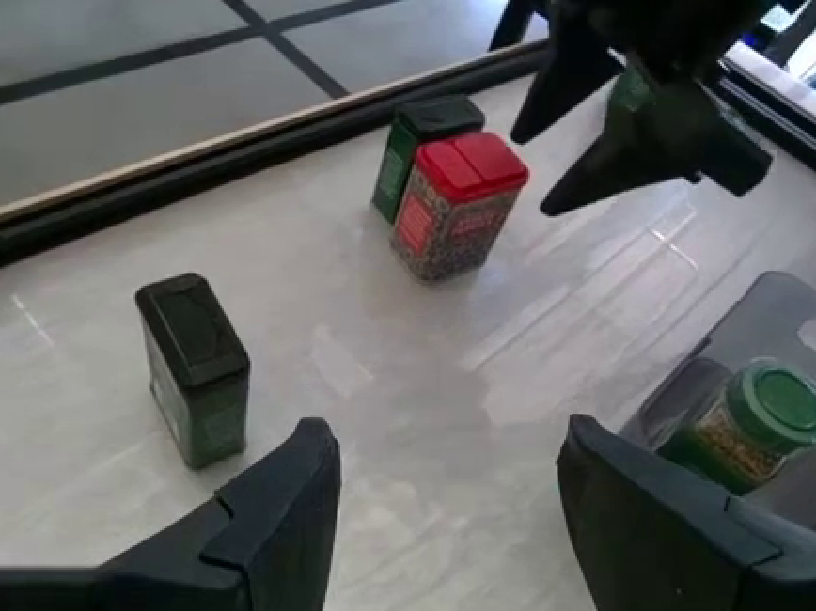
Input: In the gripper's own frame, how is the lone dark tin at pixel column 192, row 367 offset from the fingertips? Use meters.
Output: left: 0.09 m, then down: 0.04 m, then forward: 0.13 m
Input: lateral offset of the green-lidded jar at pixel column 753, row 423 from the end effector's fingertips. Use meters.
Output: right: 0.15 m
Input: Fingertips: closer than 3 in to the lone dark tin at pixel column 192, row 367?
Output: no
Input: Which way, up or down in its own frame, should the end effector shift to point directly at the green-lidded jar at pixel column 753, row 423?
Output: down
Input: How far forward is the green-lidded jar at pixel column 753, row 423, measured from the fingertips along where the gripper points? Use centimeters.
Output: 14 cm
